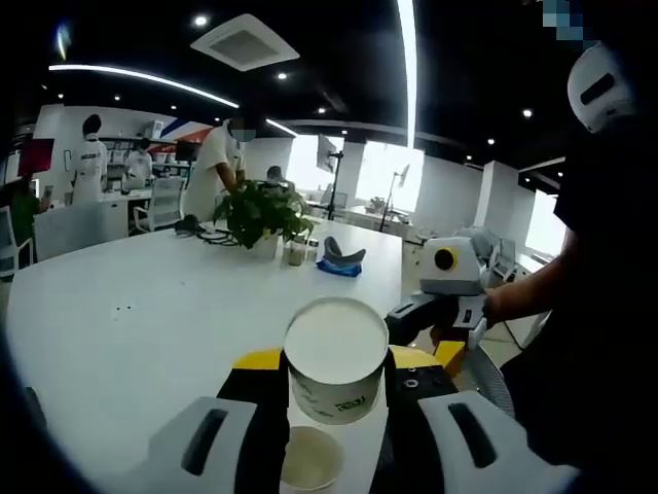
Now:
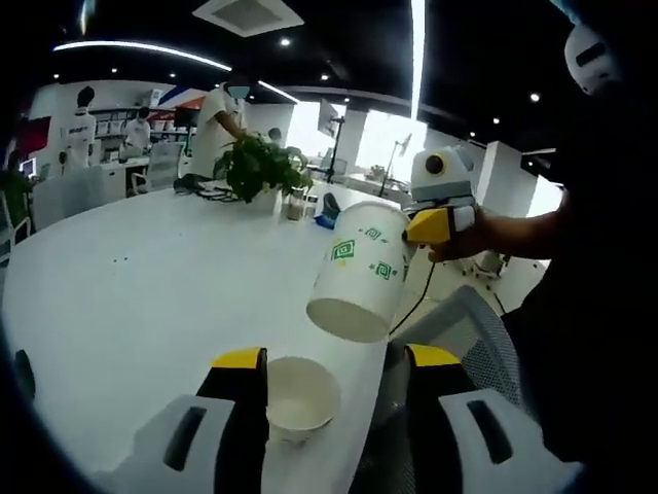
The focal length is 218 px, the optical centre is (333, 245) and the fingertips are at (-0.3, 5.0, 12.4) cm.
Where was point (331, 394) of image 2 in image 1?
[335, 459]
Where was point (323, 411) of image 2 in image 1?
[328, 474]
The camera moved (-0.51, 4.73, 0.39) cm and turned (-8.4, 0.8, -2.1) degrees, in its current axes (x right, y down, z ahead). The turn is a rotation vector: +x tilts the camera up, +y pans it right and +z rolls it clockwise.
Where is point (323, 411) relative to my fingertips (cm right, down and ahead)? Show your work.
Same point in image 1: (328, 474)
Lens distortion: too large to triangulate
Depth by eye ≈ 13.8 cm
Right of the camera ≈ -0.8 cm
Down from the camera ≈ 13.3 cm
From the fingertips = (right, down, depth) − fingertips = (-0.8, 13.3, 13.8) − (-0.3, 5.0, 12.4) = (-0.5, 8.3, 1.4) cm
Would the fingertips close on that exact spot? no
